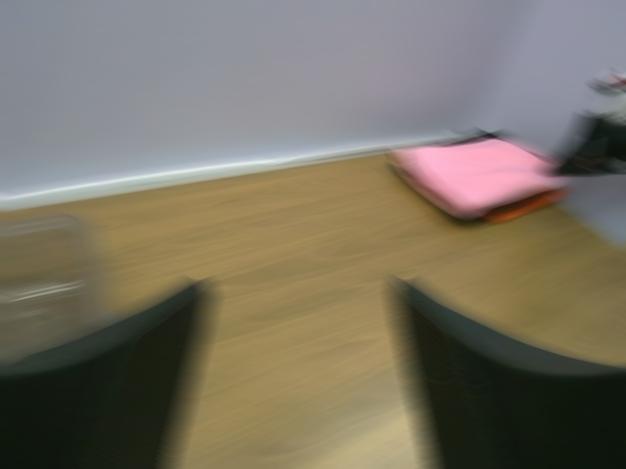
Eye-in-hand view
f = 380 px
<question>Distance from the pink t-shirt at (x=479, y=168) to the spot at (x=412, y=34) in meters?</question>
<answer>0.288</answer>
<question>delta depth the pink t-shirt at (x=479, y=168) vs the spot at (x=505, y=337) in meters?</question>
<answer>0.631</answer>
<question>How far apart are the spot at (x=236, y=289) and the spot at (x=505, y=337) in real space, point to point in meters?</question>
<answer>0.449</answer>
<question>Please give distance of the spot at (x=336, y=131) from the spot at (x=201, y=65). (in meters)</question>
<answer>0.307</answer>
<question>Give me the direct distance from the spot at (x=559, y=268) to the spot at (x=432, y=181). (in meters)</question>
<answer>0.259</answer>
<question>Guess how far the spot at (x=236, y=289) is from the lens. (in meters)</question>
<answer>0.509</answer>
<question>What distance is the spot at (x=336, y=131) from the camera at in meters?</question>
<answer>0.801</answer>
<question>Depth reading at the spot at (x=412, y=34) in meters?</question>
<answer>0.730</answer>
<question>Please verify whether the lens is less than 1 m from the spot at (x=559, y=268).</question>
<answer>yes</answer>
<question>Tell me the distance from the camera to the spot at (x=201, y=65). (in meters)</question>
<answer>0.593</answer>
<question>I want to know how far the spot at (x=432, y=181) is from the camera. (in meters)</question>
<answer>0.698</answer>
